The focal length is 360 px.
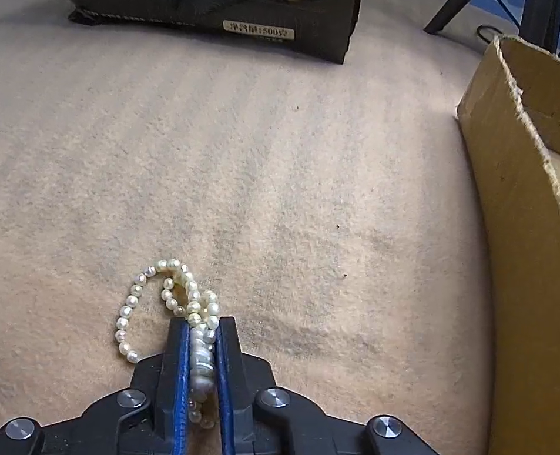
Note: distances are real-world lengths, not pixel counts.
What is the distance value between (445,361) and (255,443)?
0.092m

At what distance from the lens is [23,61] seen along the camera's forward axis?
19.9cm

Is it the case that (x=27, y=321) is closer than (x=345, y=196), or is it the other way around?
(x=27, y=321)

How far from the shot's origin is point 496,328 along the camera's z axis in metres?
0.132

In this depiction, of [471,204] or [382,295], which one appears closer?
[382,295]

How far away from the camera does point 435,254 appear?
0.150 m

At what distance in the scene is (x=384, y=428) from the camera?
7.0 cm

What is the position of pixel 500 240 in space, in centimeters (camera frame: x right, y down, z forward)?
(9.9, 0.5, 14.0)

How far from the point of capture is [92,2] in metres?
0.213

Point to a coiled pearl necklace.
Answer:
(150, 290)

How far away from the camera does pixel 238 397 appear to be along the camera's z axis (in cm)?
8.0

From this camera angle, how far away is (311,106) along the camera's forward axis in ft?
0.618

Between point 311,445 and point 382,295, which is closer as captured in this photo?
point 311,445

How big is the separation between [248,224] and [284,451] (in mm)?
96

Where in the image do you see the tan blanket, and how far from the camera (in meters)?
[91,173], 0.153 meters

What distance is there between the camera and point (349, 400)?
0.381 ft

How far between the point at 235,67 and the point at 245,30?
3.1 cm

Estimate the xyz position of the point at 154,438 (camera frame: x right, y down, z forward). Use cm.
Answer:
(-2.5, 4.6, 6.5)

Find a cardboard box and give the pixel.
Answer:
(526, 220)

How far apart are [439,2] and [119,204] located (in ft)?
1.247
